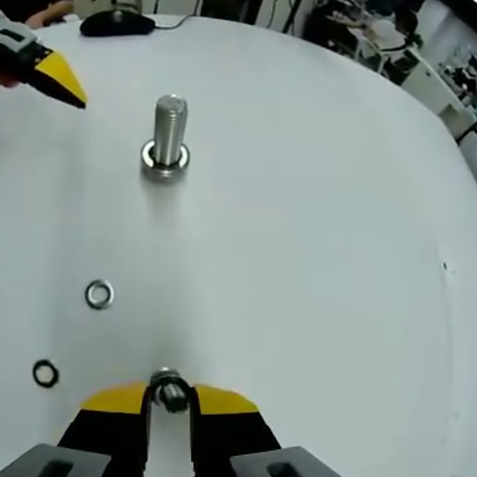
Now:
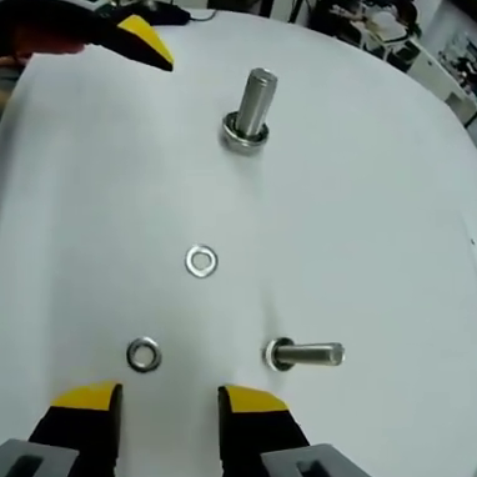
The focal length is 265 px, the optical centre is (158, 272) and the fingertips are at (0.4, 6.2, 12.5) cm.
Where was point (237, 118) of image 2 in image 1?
[154, 147]
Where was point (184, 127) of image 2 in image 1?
[108, 156]
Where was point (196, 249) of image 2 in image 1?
[97, 284]
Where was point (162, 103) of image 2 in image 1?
[95, 129]
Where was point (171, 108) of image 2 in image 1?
[102, 134]
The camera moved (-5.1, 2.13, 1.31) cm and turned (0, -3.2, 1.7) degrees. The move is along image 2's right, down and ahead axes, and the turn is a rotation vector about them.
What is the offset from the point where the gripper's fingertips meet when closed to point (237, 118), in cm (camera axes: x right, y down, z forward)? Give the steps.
Match in image 1: (154, 147)
Lens distortion: too large to triangulate
Estimated depth ~ 15.9 cm
Right of the camera ~ 5.6 cm
Down from the camera ~ -10.9 cm
Offset = (right, down, depth) - fingertips = (5.6, -10.9, 15.9) - (0.4, 6.2, 12.5) = (5.2, -17.1, 3.4) cm
Between the fingers? no
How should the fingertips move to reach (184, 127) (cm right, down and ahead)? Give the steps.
Match in image 1: (108, 156)
Lens distortion: too large to triangulate
Estimated depth ~ 18.5 cm
Right of the camera ~ 2.0 cm
Down from the camera ~ -11.3 cm
Offset = (right, down, depth) - fingertips = (2.0, -11.3, 18.5) - (0.4, 6.2, 12.5) = (1.6, -17.5, 6.0) cm
Between the fingers? no
